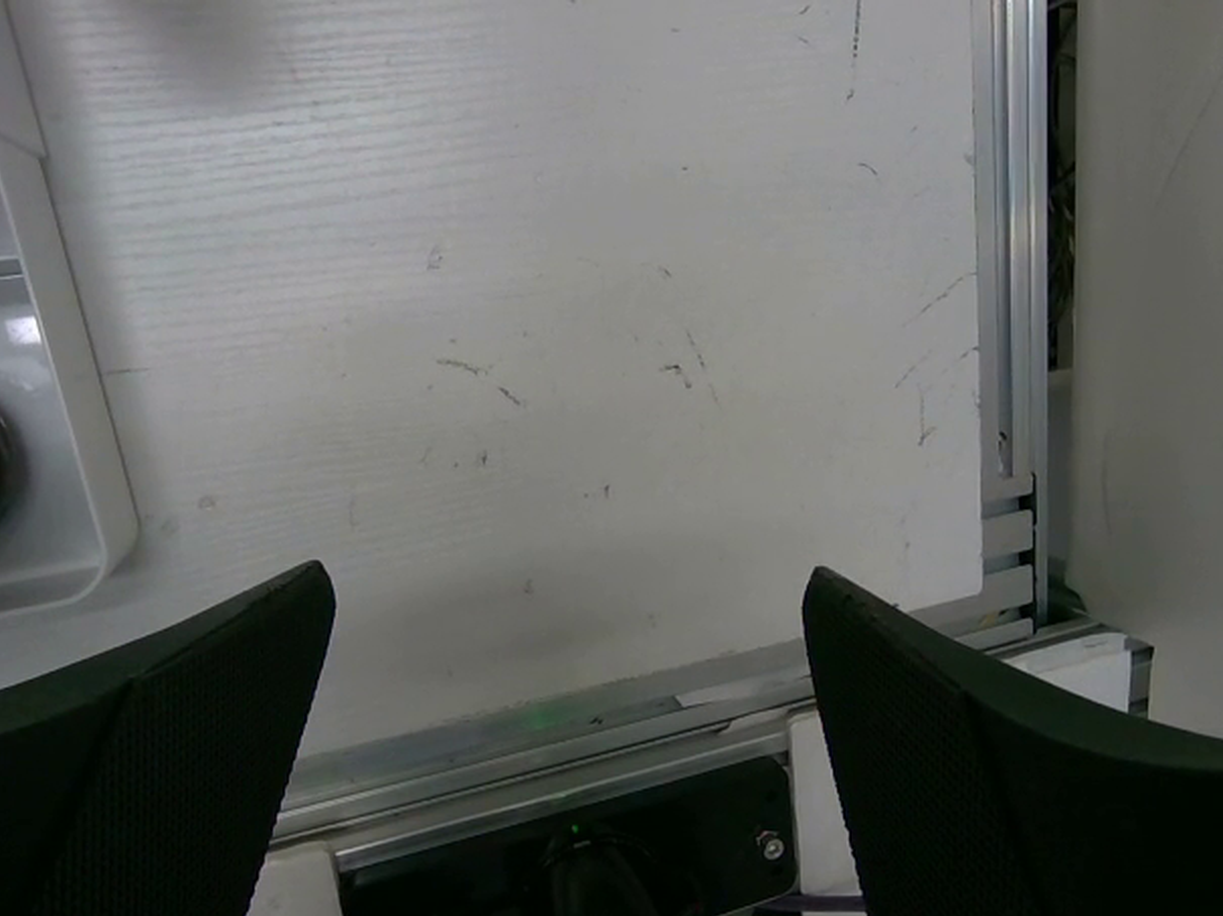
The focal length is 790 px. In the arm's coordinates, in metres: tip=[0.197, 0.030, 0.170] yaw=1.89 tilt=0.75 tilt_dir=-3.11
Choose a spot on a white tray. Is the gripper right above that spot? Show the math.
White tray: at (21, 348)
Where the gripper would land: (475, 466)
Offset right in the picture ≈ -0.147 m
Offset up in the picture ≈ 0.045 m
Picture right, in the arm's axes = (cos(yaw), sin(yaw)) = (cos(1.89), sin(1.89)) = (-0.314, 0.949)
Picture up, in the arm's axes = (-sin(yaw), cos(yaw)) = (-0.949, -0.314)
Move = offset right · picture right + offset up · picture up = -0.147 · (-0.314, 0.949) + 0.045 · (-0.949, -0.314) = (0.003, -0.154) m
New position = tip + move = (0.197, 0.030) + (0.003, -0.154) = (0.200, -0.124) m
Length of the move = √(0.003² + (-0.154)²) = 0.154 m
Lined up (within 0.02 m)? 0.154 ≥ 0.02, so no
